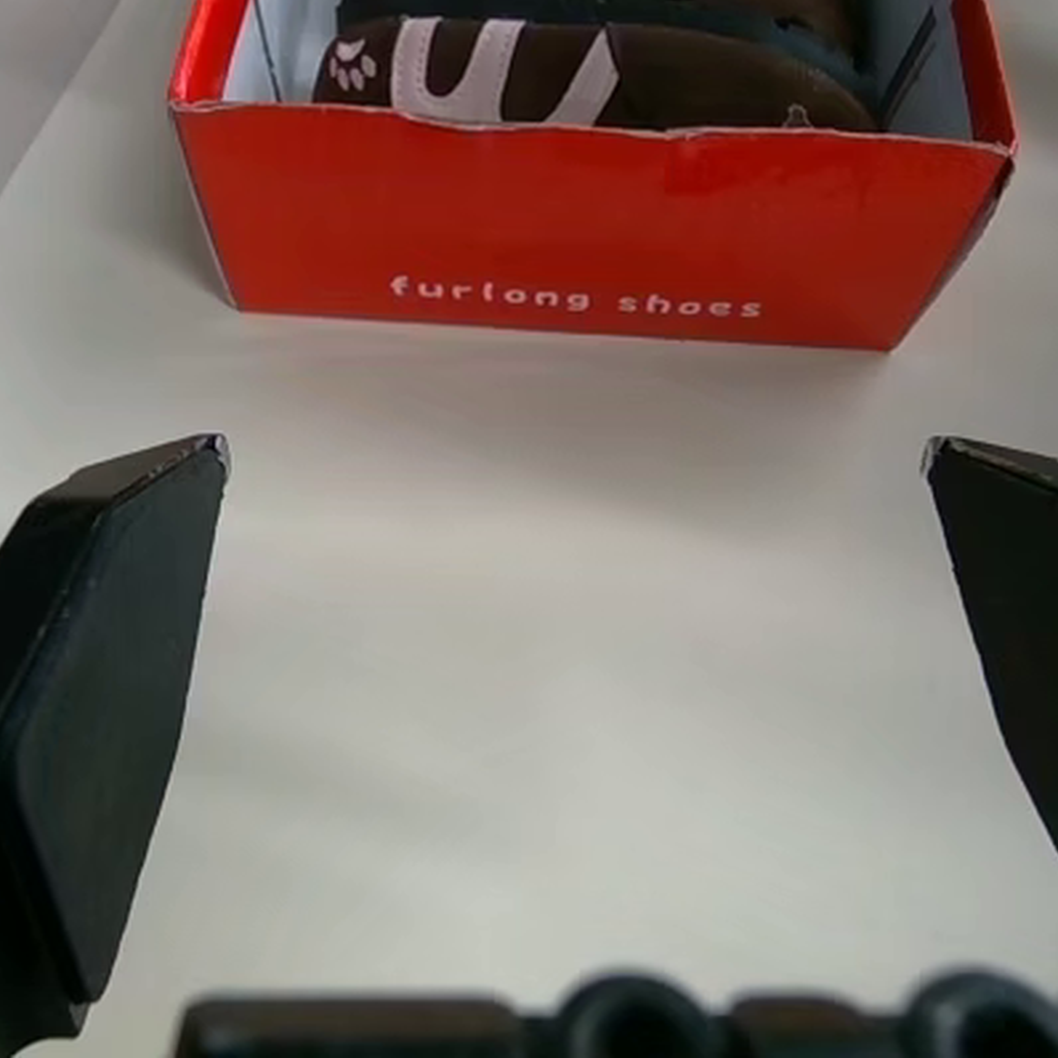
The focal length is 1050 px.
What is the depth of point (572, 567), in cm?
27.0
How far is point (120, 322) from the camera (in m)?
0.31
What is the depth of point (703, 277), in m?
0.28
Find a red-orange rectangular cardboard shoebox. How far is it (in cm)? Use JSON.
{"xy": [793, 235], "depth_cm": 26.0}
